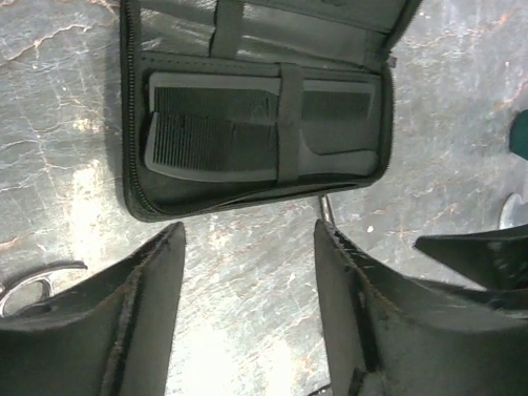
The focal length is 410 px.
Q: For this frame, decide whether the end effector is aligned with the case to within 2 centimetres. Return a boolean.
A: true
